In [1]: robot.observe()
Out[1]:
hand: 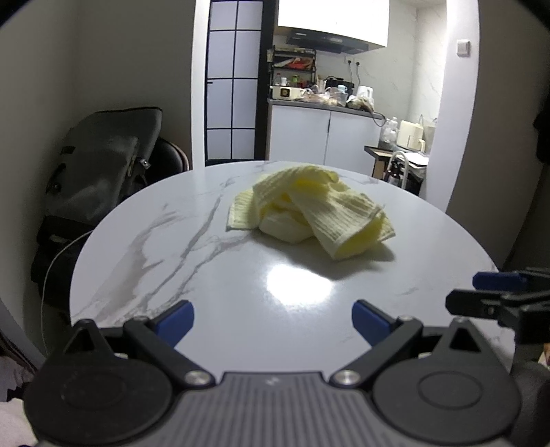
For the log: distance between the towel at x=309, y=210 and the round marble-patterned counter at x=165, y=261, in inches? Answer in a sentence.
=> In the real scene, the towel at x=309, y=210 and the round marble-patterned counter at x=165, y=261 are separated by 6.2 inches, point to point.
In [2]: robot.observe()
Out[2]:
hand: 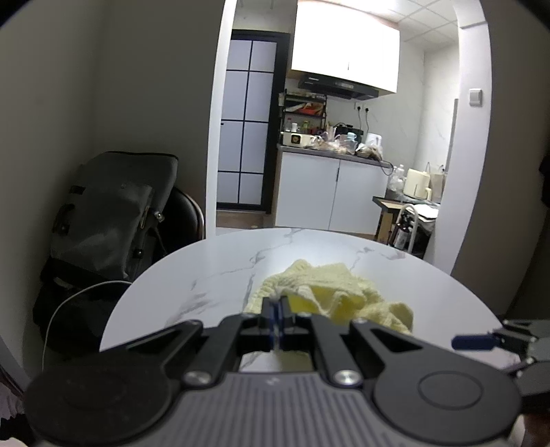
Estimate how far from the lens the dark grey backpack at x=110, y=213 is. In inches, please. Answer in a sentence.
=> The dark grey backpack at x=110, y=213 lies at roughly 22.7 inches from the camera.
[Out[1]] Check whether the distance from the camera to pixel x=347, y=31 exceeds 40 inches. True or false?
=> true
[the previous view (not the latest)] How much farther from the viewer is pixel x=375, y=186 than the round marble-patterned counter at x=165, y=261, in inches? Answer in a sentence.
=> The difference in camera distance, pixel x=375, y=186 minus the round marble-patterned counter at x=165, y=261, is 9.3 inches.
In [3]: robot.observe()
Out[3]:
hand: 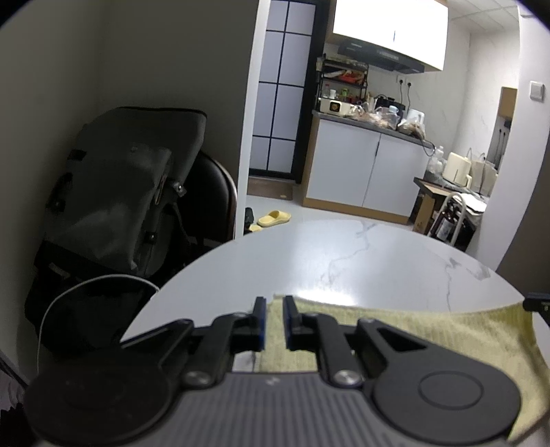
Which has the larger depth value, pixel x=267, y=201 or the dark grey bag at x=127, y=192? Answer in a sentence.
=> For pixel x=267, y=201 versus the dark grey bag at x=127, y=192, the deeper object is pixel x=267, y=201.
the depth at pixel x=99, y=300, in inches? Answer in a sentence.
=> From the lens, pixel x=99, y=300 is about 15.8 inches away.
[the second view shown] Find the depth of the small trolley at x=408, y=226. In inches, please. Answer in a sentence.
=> The small trolley at x=408, y=226 is at a depth of 51.2 inches.
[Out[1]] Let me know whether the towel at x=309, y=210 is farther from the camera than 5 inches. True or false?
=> true
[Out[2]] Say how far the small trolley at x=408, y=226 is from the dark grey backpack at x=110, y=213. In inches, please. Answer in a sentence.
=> The straight-line distance between the small trolley at x=408, y=226 and the dark grey backpack at x=110, y=213 is 55.4 inches.
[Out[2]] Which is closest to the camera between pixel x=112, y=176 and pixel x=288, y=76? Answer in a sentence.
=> Comparing pixel x=112, y=176 with pixel x=288, y=76, the nearer to the camera is pixel x=112, y=176.
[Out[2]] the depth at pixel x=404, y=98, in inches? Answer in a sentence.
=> The distance between the lens and pixel x=404, y=98 is 85.6 inches.
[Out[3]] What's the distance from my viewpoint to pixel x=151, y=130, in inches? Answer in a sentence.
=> The distance from the camera to pixel x=151, y=130 is 19.4 inches.
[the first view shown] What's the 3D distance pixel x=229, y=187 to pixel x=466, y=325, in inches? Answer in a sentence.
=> Measured in 3D, the distance from pixel x=229, y=187 to pixel x=466, y=325 is 15.0 inches.
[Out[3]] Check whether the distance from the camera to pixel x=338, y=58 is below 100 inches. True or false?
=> true
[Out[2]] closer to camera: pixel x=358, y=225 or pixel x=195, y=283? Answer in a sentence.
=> Of the two, pixel x=358, y=225 and pixel x=195, y=283, the one nearest the camera is pixel x=195, y=283.
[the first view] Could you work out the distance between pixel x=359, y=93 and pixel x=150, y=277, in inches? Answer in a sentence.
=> The distance of pixel x=359, y=93 from pixel x=150, y=277 is about 93.7 inches.
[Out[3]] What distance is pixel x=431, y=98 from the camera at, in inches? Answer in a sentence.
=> Pixel x=431, y=98 is at a depth of 72.3 inches.
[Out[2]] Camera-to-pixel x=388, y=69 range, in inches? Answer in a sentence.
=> The camera sees pixel x=388, y=69 at a depth of 67.5 inches.
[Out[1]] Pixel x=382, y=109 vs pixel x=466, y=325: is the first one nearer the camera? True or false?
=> false
